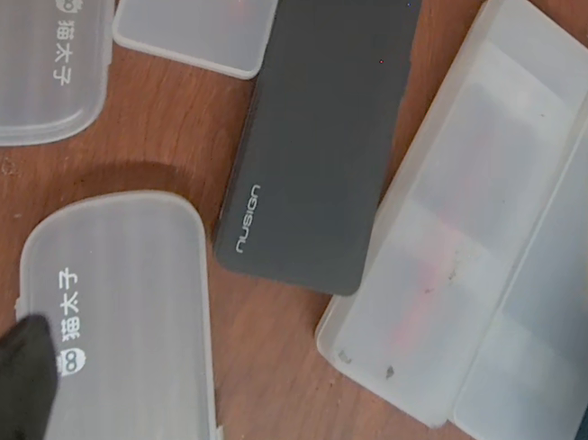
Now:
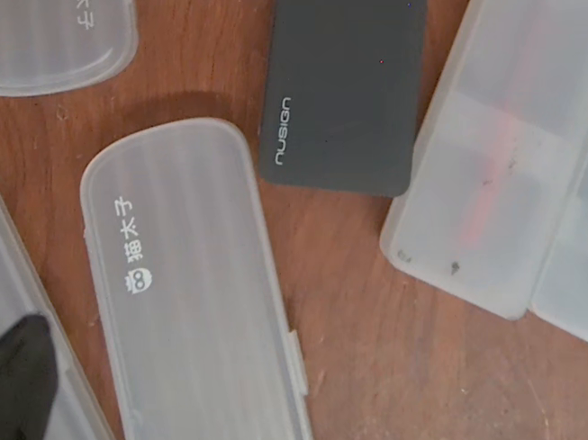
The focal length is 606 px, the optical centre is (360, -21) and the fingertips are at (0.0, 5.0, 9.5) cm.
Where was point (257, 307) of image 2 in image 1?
[188, 397]
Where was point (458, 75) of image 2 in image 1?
[415, 184]
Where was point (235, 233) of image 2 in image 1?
[176, 317]
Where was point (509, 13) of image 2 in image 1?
[464, 132]
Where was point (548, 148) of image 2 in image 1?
[484, 263]
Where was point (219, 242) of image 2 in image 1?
[158, 325]
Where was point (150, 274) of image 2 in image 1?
[84, 356]
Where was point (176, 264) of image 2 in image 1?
[110, 346]
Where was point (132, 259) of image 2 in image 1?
[68, 337]
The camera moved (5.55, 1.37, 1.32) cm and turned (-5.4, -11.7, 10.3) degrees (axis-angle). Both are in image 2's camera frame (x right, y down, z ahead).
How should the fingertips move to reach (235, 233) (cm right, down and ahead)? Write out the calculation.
In image 1: (176, 317)
Lens distortion: small
Without the rotation = (176, 317) rotated by (5.4, 11.7, -10.3) degrees = (363, 252)
Shift in x = 363 - 235 = 128 px
Pixels from centre = 363 - 360 = 3 px
Depth = (focal length * move right - pixels from centre * move ahead) / shift = (606 * 5.55 - 3 * 1.32) / 128 = (3363.3 - 3.96) / 128 = 3359.34 / 128 = 26.2 cm
Right of the camera ≈ -5.4 cm
Down from the camera ≈ 10.3 cm
From the fingertips = (right, down, depth) - fingertips = (-5.4, 10.3, 26.2) - (0.0, 5.0, 9.5) = (-5.4, 5.3, 16.7) cm
Between the fingers? no
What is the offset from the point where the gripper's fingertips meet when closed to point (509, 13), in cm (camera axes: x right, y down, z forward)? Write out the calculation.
In image 1: (464, 132)
Lens distortion: small
Without the rotation = (464, 132) rotated by (5.4, 11.7, -10.3) degrees = (617, 47)
Shift in x = 617 - 509 = 108 px
Pixels from centre = 617 - 360 = 257 px
Depth = (focal length * move right - pixels from centre * move ahead) / shift = (606 * 5.55 - 257 * 1.32) / 108 = (3363.3 - 339.24) / 108 = 3024.06 / 108 = 28.0 cm
Right of the camera = (x - centre x) * depth / focal length = (509 - 360) * 28.0 / 606 = 6.9 cm
Down from the camera = (y - centre y) * depth / focal length = (13 - (-21)) * 28.0 / 606 = 1.6 cm
From the fingertips = (right, down, depth) - fingertips = (6.9, 1.6, 28.0) - (0.0, 5.0, 9.5) = (6.9, -3.4, 18.5) cm
Between the fingers? no
